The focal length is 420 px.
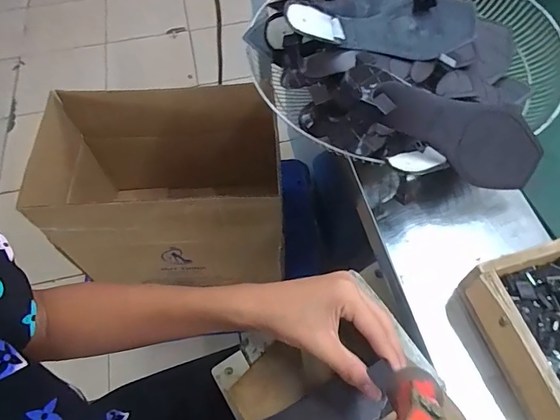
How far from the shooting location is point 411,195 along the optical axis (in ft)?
1.532

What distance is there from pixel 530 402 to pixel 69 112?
0.954m

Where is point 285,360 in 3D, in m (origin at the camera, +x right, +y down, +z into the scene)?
(0.005, 0.146, 0.404)

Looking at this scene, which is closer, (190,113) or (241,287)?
(241,287)

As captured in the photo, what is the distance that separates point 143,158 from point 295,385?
30.79 inches

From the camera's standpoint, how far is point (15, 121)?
5.942 ft

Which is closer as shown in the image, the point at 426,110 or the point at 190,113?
the point at 426,110

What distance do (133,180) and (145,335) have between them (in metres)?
0.742

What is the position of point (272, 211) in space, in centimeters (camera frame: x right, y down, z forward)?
(-1.4, 0.3, 75.2)

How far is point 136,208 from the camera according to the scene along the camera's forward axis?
718mm

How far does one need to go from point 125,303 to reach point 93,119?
0.648 meters

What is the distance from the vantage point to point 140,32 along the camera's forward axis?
2.018m

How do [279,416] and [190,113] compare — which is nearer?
[279,416]

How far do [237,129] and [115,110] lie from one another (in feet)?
0.878

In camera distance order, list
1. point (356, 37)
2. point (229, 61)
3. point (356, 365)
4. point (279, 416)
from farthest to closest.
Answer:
point (229, 61), point (356, 37), point (279, 416), point (356, 365)

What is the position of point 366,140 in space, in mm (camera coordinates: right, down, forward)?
(92, -74, 444)

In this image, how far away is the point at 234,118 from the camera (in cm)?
94.2

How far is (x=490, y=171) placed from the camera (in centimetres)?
47.3

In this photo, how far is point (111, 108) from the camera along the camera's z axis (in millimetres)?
885

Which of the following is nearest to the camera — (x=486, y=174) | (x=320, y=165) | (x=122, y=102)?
(x=486, y=174)

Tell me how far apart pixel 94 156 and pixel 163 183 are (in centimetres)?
17.7

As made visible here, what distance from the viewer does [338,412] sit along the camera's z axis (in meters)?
0.373

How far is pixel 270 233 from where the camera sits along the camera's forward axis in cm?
81.4
